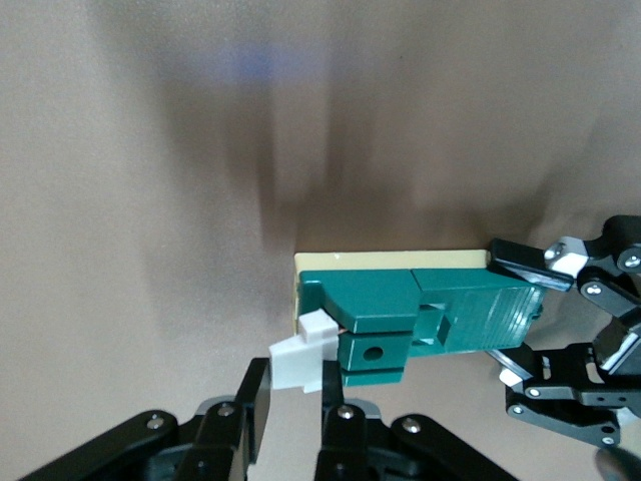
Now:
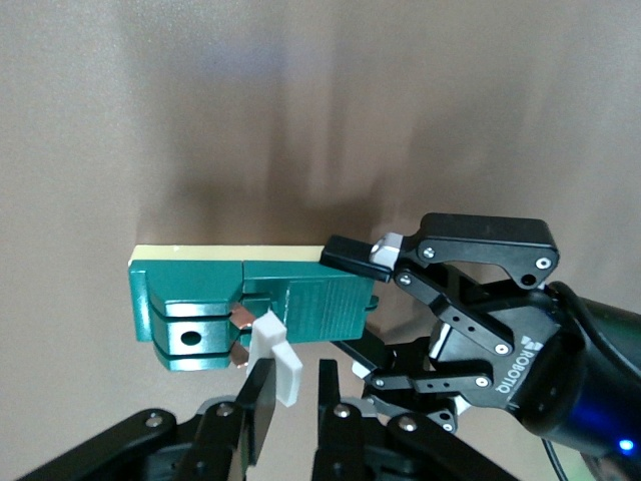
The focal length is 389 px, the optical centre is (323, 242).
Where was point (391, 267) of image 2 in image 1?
[573, 274]
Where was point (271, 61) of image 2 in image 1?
[459, 53]
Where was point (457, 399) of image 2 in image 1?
[620, 411]
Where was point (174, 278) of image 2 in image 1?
[351, 290]
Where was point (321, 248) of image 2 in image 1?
[483, 252]
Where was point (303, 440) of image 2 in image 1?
hidden
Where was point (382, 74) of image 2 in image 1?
[572, 62]
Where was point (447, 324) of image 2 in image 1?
[634, 336]
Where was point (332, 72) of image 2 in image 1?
[520, 62]
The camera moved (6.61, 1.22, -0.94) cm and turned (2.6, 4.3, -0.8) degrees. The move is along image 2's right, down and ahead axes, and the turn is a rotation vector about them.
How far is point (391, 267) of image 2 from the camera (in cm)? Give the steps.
Same point in image 1: (573, 274)
Lens distortion: small
Without the rotation = (573, 274) rotated by (-2.6, -4.3, 0.8) degrees = (534, 293)
Disparity in x = 534 - 391 = 143 px
Pixels from centre = 534 - 323 = 211 px
Depth = (focal length × move right - pixels from centre × move ahead) / disparity = (389 × 6.61 - 211 × (-0.94)) / 143 = (2571.29 - (-198.34)) / 143 = 2769.63 / 143 = 19.4 cm
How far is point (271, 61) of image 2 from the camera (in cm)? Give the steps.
Same point in image 1: (459, 53)
Lens distortion: small
Without the rotation = (459, 53) rotated by (-2.6, -4.3, 0.8) degrees = (427, 80)
Disparity in x = 427 - 271 = 156 px
Pixels from centre = 427 - 323 = 104 px
Depth = (focal length × move right - pixels from centre × move ahead) / disparity = (389 × 6.61 - 104 × (-0.94)) / 156 = (2571.29 - (-97.76)) / 156 = 2669.05 / 156 = 17.1 cm
